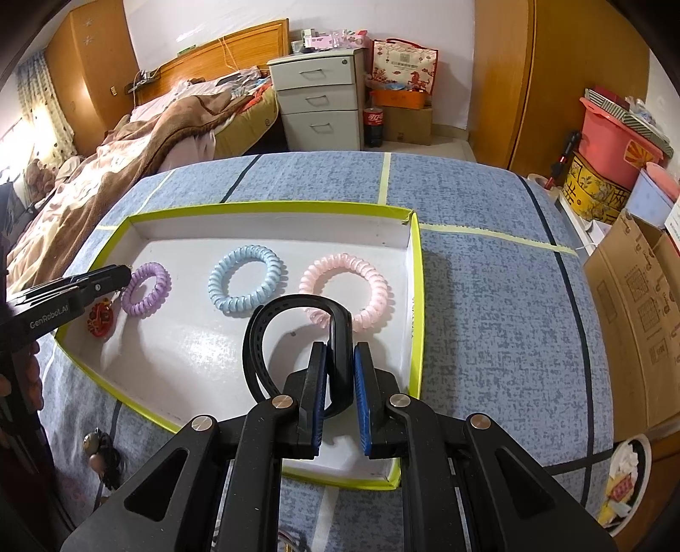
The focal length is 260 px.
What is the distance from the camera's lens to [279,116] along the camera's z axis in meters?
1.092

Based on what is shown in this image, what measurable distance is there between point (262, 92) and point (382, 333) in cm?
134.5

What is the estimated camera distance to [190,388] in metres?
0.130

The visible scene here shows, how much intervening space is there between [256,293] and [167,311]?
7.8cm

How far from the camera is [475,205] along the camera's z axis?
198 mm

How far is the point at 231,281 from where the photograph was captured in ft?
0.568

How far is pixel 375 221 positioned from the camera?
16.6cm

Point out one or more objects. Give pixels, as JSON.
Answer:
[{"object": "purple coil band", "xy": [145, 289]}, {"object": "red cord bracelet", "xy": [101, 317]}, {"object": "black watch band", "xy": [298, 336]}, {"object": "pink coil band", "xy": [345, 292]}, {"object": "blue coil band", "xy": [245, 285]}]

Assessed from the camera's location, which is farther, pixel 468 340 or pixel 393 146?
pixel 393 146

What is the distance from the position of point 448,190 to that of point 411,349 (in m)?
0.164

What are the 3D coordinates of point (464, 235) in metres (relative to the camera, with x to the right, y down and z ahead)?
(0.096, -0.038, 0.180)

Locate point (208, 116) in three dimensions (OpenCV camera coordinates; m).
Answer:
(-0.532, -0.691, 0.812)

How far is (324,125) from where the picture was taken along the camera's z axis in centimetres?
110.7

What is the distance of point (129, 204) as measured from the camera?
284 millimetres

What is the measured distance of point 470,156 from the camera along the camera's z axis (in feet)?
3.982

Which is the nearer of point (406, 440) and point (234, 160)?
point (406, 440)

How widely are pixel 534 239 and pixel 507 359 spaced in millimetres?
116

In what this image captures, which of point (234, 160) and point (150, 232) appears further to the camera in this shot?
point (234, 160)
